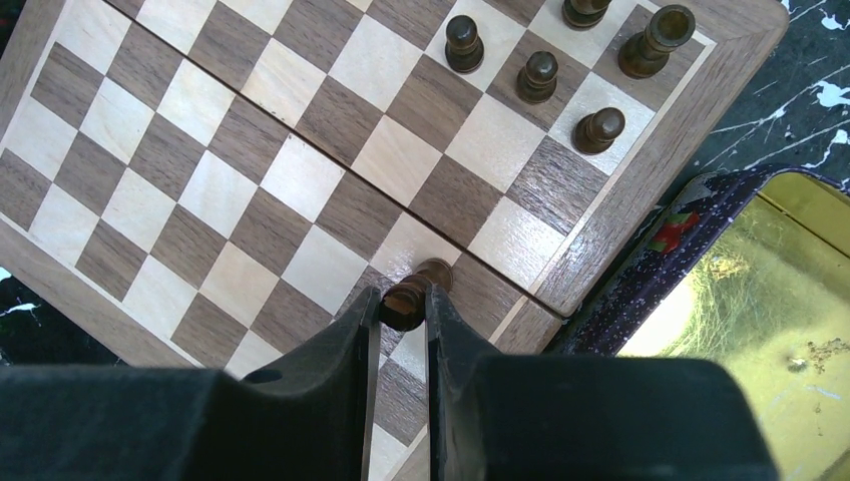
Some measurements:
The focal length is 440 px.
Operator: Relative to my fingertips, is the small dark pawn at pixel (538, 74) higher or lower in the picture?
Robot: Higher
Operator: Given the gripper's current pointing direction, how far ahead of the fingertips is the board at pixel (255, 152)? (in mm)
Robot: 75 millimetres
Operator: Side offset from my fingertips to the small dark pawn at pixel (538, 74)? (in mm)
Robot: Right 48 millimetres
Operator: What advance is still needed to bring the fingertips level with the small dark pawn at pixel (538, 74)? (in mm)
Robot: 59 millimetres
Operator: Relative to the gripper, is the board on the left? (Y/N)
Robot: Y
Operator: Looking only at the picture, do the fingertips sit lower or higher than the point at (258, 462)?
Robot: Higher
